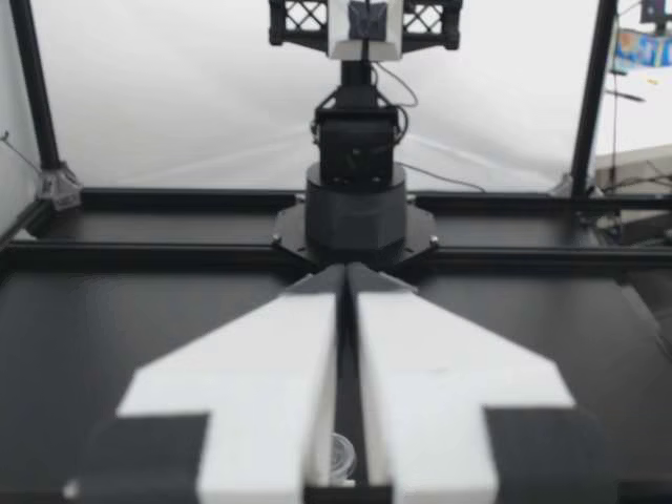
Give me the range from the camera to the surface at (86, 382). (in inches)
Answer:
I'd say 22.5 in.
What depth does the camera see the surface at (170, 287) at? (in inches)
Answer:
The depth is 27.7 in.
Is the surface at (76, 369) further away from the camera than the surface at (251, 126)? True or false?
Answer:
false
